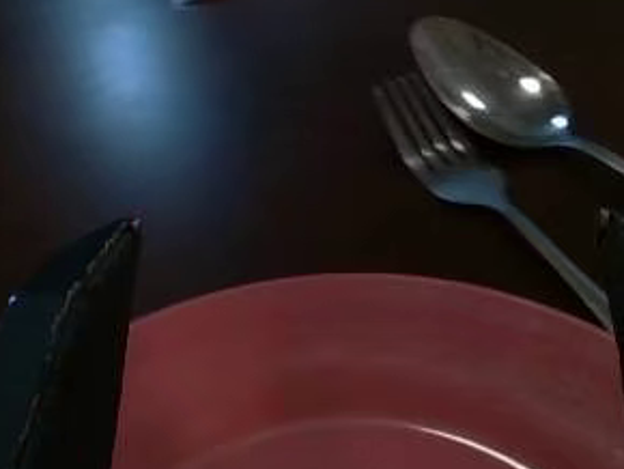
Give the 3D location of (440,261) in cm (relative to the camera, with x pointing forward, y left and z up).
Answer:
(27.5, -4.0, -0.7)

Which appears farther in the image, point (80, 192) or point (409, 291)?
point (80, 192)

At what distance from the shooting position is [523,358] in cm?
22.4

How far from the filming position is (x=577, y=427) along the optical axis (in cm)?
21.1

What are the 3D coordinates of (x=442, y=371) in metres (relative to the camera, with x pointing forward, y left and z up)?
(0.227, -0.033, -0.033)

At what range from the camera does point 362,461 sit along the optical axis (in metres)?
0.219

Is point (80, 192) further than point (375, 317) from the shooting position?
Yes

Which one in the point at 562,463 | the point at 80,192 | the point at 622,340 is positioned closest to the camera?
the point at 622,340

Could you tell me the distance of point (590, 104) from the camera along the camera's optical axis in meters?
0.328

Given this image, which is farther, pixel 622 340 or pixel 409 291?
pixel 409 291

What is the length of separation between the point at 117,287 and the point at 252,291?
141 millimetres

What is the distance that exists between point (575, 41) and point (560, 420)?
196mm

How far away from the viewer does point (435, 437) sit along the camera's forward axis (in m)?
0.221

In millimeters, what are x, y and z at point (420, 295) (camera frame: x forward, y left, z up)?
(238, -29, -15)

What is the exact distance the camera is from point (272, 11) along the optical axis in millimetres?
390

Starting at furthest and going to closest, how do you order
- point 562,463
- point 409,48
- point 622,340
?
1. point 409,48
2. point 562,463
3. point 622,340

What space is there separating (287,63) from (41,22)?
0.405 ft

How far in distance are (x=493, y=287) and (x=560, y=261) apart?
0.021 meters

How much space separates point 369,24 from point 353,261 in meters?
0.142

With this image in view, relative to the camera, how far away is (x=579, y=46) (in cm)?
35.5

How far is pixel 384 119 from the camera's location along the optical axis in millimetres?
326

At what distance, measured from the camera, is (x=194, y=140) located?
0.329 metres

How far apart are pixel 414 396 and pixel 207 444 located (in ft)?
0.171
